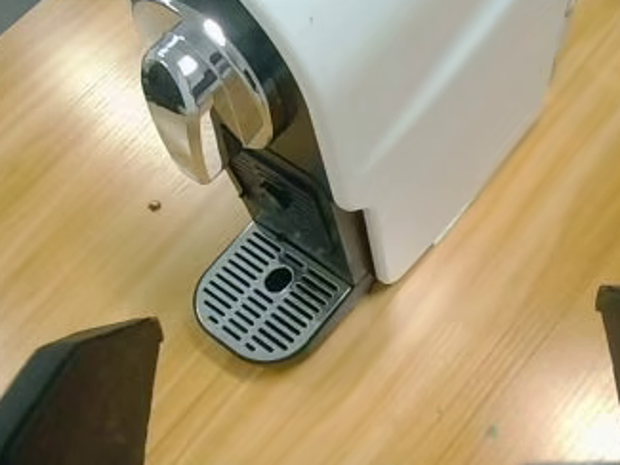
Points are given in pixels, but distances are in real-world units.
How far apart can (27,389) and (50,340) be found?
0.337m

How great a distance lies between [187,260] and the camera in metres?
0.406

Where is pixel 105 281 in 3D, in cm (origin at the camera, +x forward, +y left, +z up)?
(41.0, 13.9, -3.5)

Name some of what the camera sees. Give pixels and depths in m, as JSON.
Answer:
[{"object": "chrome spout", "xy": [195, 90], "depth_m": 0.225}]

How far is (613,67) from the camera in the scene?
423mm

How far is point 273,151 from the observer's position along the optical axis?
27.2 cm

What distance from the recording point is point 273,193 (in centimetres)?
30.7

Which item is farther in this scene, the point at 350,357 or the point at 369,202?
the point at 350,357

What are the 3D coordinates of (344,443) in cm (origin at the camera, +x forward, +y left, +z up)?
(31.8, -1.9, -12.3)

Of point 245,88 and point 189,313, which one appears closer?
point 245,88

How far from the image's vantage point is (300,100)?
0.226 metres

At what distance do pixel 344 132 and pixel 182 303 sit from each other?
202mm

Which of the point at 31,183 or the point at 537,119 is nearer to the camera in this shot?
the point at 537,119

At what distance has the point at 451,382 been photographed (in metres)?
0.324

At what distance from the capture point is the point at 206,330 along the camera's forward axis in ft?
1.137

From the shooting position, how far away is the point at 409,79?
251 millimetres

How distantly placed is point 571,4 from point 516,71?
73mm

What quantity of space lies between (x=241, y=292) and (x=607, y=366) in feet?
0.744
